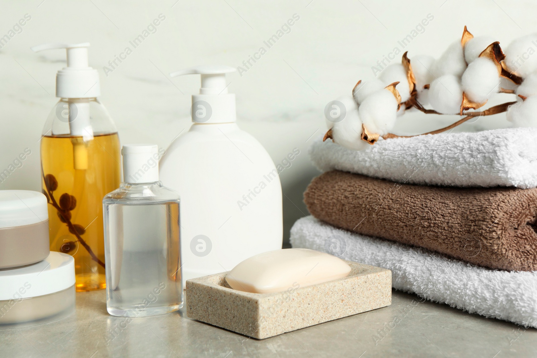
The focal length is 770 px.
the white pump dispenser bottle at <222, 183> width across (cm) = 8.1
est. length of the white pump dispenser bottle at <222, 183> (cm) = 15.0
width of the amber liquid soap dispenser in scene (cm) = 5.7
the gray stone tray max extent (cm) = 13.0
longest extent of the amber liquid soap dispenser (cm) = 18.1
